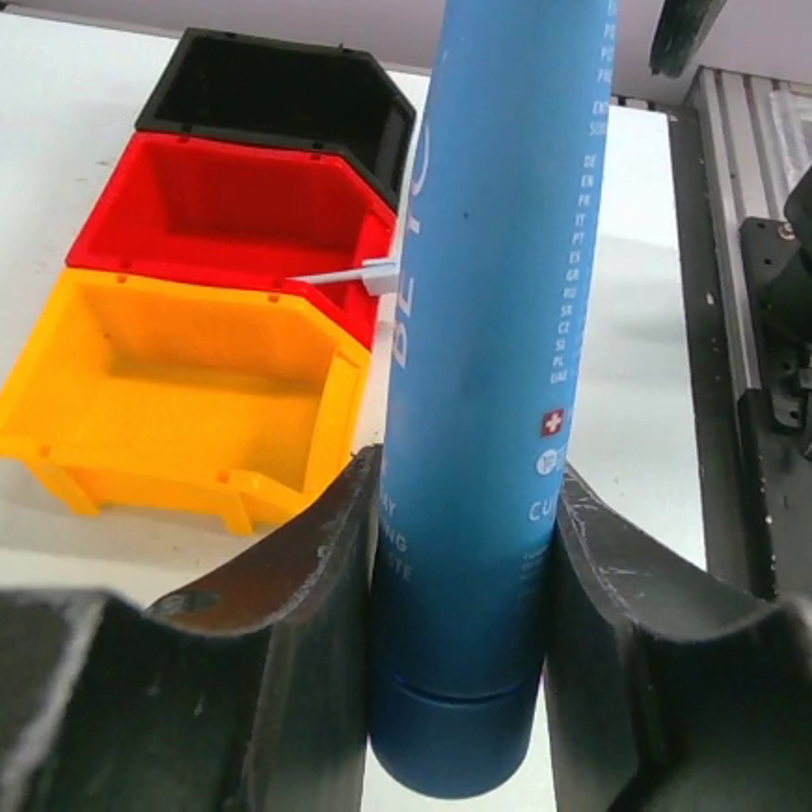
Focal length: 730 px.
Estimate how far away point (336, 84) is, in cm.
57.0
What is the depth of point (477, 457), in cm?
10.1
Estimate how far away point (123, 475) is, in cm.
35.7
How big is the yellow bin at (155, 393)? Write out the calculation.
Actual size ~ 18.4 cm
Opposite edges: (6, 382), (355, 425)
Size in the image = sqrt((355 - 6)**2 + (425 - 382)**2) = 352 px
